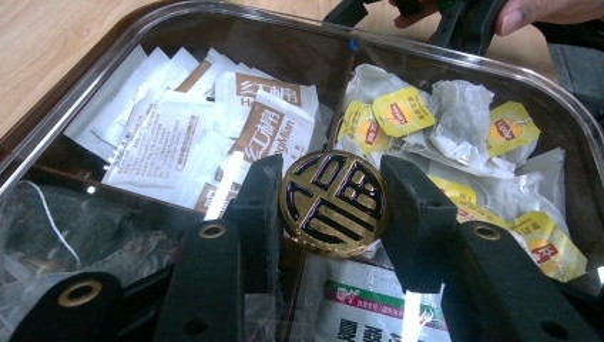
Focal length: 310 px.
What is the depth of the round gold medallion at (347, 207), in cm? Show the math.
True size ~ 3.1 cm
Opposite edges: (282, 185), (386, 220)
Size in the image = sqrt((386 - 282)**2 + (220 - 185)**2) = 110 px
Distance = focal length * true size / size in the image = 310 * 3.1 / 110 = 8.7 cm
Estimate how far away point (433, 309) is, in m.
0.11
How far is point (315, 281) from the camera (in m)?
0.12
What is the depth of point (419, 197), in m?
0.08
